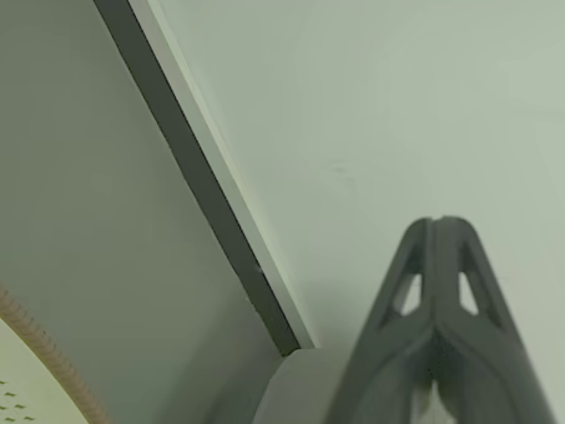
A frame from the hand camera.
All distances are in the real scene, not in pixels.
- From the point at (270, 26), how far is the point at (221, 364)?
- Roughly 45.8 cm.
- Do you think the point at (43, 268) or the point at (346, 230) is closer to the camera?
- The point at (43, 268).
- Estimate, in the real 3D scene, the distance from the point at (156, 309) to the point at (43, 268).
- Roughly 16.5 cm.
- Tell me how far into the scene the point at (270, 26) sits, measured from the camera.
- Roughly 64.7 cm.
- Check: the point at (221, 364) nearer than 190 cm to camera?
- Yes.
